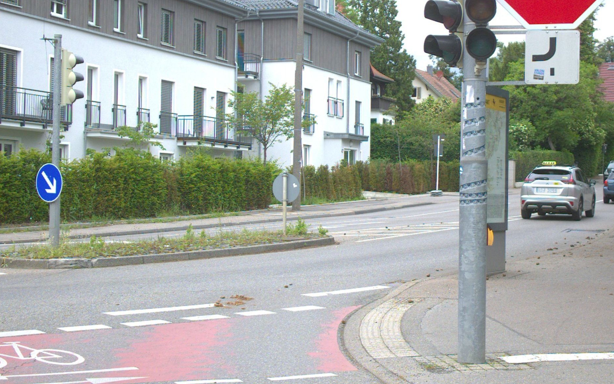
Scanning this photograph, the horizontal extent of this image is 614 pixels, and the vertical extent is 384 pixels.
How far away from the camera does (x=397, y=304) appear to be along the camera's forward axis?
13011 millimetres

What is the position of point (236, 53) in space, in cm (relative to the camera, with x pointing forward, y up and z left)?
(5334, 653, 336)

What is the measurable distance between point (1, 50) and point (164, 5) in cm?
1097

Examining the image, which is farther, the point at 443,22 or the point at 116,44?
the point at 116,44

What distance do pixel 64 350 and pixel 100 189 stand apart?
2334 centimetres

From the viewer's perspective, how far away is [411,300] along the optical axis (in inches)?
525

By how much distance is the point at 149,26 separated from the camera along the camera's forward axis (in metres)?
46.6

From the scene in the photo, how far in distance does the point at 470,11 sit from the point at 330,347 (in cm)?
322

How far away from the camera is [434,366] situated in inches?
360

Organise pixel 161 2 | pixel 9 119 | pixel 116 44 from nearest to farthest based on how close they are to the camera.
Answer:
pixel 9 119
pixel 116 44
pixel 161 2

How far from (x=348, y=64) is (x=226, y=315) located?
53.9 meters

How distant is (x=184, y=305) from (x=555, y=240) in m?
14.0

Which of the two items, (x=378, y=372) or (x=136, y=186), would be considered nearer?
(x=378, y=372)

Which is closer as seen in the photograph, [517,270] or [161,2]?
[517,270]

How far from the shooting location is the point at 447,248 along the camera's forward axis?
71.9 feet

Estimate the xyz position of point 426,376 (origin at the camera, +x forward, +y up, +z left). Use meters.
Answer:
(8.57, -1.39, -0.91)

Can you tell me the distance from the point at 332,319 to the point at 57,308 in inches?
119

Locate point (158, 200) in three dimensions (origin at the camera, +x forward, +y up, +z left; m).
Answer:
(34.39, -0.25, 4.53)

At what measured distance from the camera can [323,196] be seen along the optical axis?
46.1 metres

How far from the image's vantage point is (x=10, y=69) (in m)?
38.0

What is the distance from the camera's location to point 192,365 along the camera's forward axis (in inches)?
350

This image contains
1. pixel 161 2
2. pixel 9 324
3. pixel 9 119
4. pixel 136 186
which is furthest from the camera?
pixel 161 2

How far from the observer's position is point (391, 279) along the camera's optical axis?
15.9 meters
